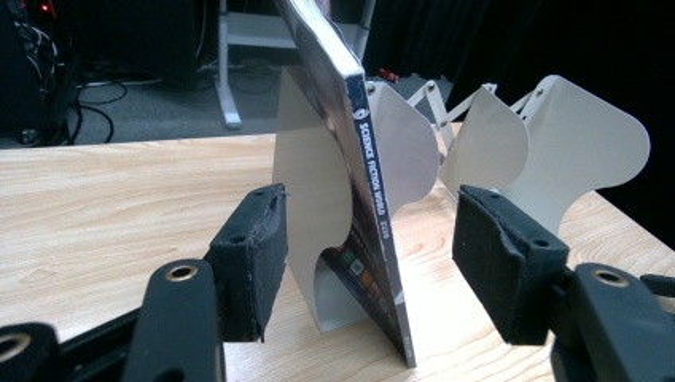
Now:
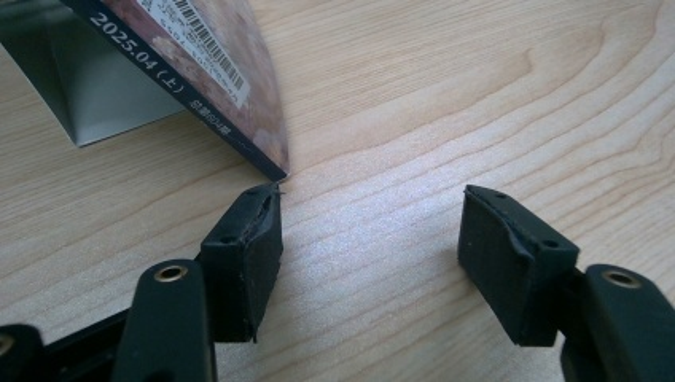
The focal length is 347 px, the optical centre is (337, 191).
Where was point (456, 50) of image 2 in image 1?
[477, 299]
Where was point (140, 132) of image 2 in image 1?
[345, 328]
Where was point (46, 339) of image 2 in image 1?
on the gripper
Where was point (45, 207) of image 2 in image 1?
[316, 365]
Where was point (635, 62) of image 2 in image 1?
hidden
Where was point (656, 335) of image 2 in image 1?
on the gripper
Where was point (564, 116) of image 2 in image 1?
[524, 349]
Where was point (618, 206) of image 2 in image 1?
out of view
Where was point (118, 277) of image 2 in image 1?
out of view
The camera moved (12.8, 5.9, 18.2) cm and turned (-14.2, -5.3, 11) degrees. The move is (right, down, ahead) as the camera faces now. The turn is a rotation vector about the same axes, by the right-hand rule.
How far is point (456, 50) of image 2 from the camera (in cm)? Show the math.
In image 1: (477, 299)
Lens distortion: small
Without the rotation = (477, 299) rotated by (14.2, 5.3, -11) degrees = (520, 181)
Parallax in y = 181 - 50 = 131 px
Pixels from centre = 181 - 191 = -10 px
Depth = (focal length * move down - pixels from centre * move ahead) / parallax = (347 * 5.9 - (-10) * 18.2) / 131 = (2047.3 - (-182)) / 131 = 2229.3 / 131 = 17.0 cm
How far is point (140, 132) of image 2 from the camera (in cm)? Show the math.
In image 1: (345, 328)
Lens distortion: small
Without the rotation = (345, 328) rotated by (14.2, 5.3, -11) degrees = (392, 230)
Parallax in x = 392 - 140 = 252 px
Pixels from centre = 392 - 337 = 55 px
Depth = (focal length * move right - pixels from centre * move ahead) / parallax = (347 * 12.8 - 55 * 18.2) / 252 = (4441.6 - 1001) / 252 = 3440.6 / 252 = 13.7 cm
